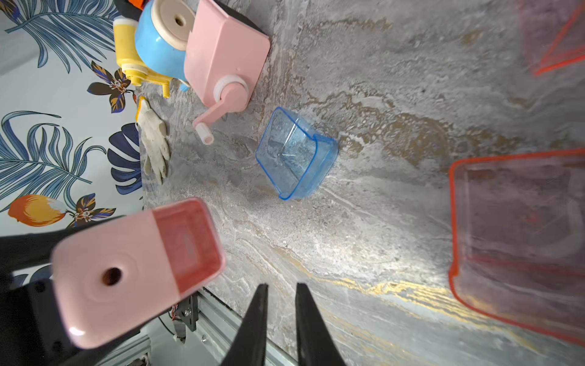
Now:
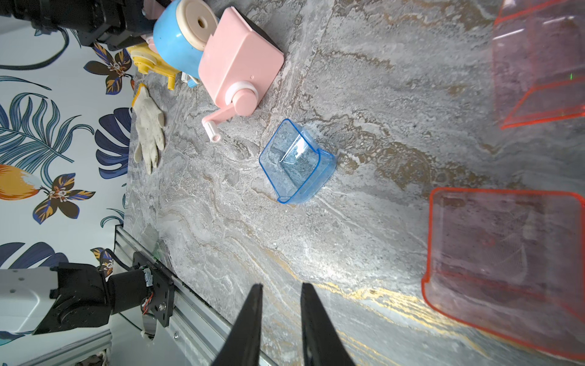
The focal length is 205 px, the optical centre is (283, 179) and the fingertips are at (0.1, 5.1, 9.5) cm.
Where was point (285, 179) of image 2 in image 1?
[286, 172]
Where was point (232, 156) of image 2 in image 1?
[232, 155]
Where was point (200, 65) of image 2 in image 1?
[184, 66]
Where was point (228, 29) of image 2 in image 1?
[205, 20]
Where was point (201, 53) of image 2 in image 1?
[184, 53]
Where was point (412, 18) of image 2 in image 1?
out of view
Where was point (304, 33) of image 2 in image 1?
[288, 9]
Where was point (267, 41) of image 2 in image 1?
[249, 25]
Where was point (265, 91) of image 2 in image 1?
[256, 82]
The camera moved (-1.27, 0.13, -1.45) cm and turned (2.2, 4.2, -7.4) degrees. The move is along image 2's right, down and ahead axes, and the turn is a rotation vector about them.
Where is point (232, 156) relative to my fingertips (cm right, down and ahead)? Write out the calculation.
In image 1: (232, 155)
Lens distortion: small
Corrected for the turn = (232, 155) rotated by (-2.2, -4.2, 7.4) degrees = (219, 155)
Shift in x = 219 − 232 = -13 px
Pixels from centre = 219 − 283 = -64 px
Depth = (focal length × move right − pixels from centre × move ahead) / shift = (205 × (-1.27) − (-64) × (-1.45)) / (-13) = (-260.35 − 92.8) / (-13) = -353.15 / (-13) = 27.2 cm
Right of the camera ≈ -6.9 cm
Down from the camera ≈ -2.9 cm
Offset = (right, down, depth) − fingertips = (-6.9, -2.9, 27.2) − (0.1, 5.1, 9.5) = (-7.0, -8.0, 17.7) cm
Between the fingers? no
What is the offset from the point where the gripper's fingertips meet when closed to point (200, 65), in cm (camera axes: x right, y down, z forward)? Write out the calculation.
In image 1: (184, 66)
Lens distortion: small
Corrected for the turn = (184, 66) rotated by (-2.2, -4.2, 7.4) degrees = (183, 59)
Shift in x = 183 − 200 = -17 px
Pixels from centre = 183 − 283 = -100 px
Depth = (focal length × move right − pixels from centre × move ahead) / shift = (205 × (-1.27) − (-100) × (-1.45)) / (-17) = (-260.35 − 145) / (-17) = -405.35 / (-17) = 23.8 cm
Right of the camera ≈ -9.7 cm
Down from the camera ≈ -12.3 cm
Offset = (right, down, depth) − fingertips = (-9.7, -12.3, 23.8) − (0.1, 5.1, 9.5) = (-9.8, -17.4, 14.3) cm
Between the fingers? no
